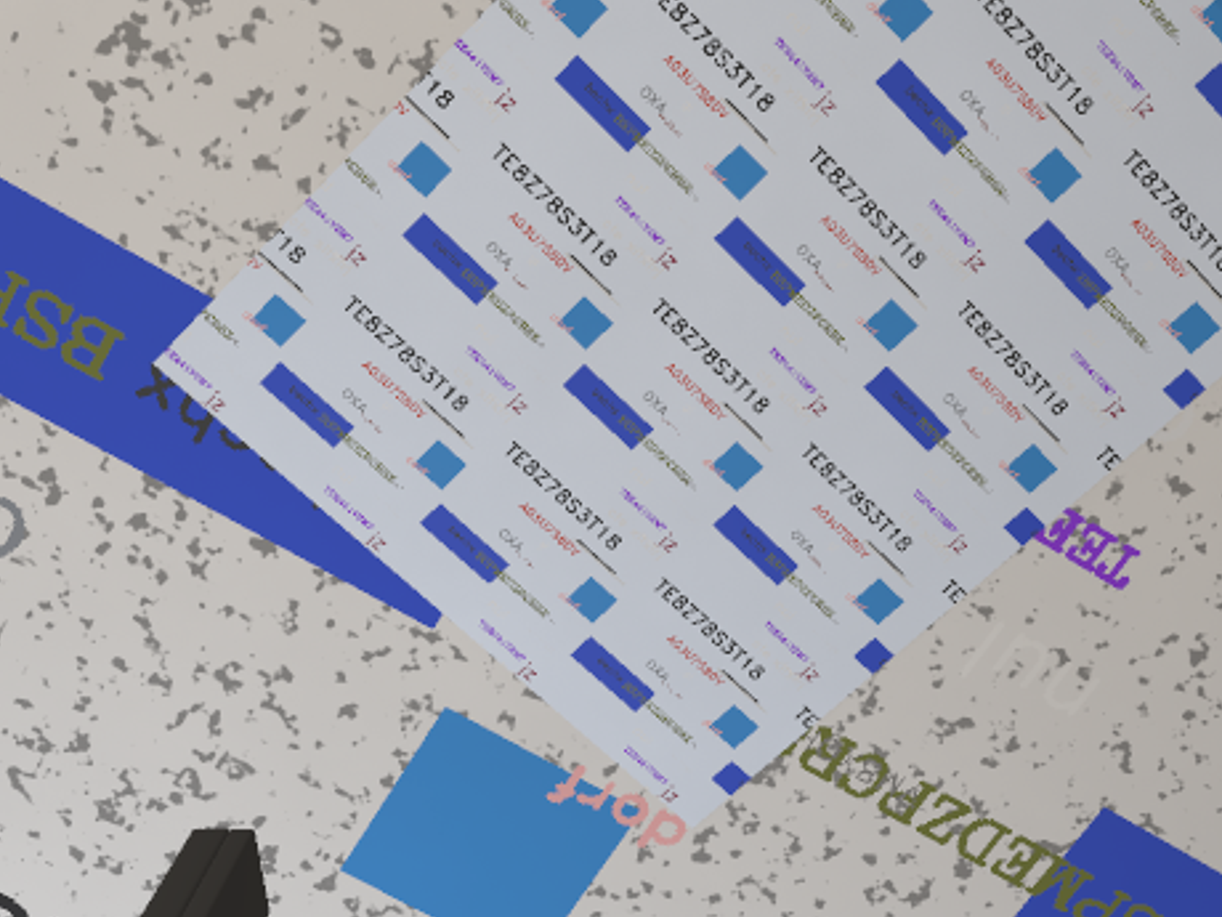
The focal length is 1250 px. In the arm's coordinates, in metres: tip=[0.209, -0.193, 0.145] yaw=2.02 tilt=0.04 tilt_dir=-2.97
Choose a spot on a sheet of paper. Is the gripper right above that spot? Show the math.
Sheet of paper: pixel (822, 216)
Spot straight below the gripper: (745, 267)
Offset right in the image: about 0.021 m
Offset up in the image: about 0.013 m
Image right, in the arm's axes = (cos(yaw), sin(yaw)) = (cos(2.02), sin(2.02)) = (-0.434, 0.901)
Image up, in the arm's axes = (-sin(yaw), cos(yaw)) = (-0.901, -0.434)
Move = offset right * image right + offset up * image up = 0.021 * (-0.434, 0.901) + 0.013 * (-0.901, -0.434) = (-0.021, 0.013) m
Goal = tip + move = (0.209, -0.193) + (-0.021, 0.013) = (0.188, -0.180) m
Length of the move = sqrt((-0.021)^2 + 0.013^2) = 0.025 m
Lined up (within 0.02 m)? 0.025 >= 0.02, so no
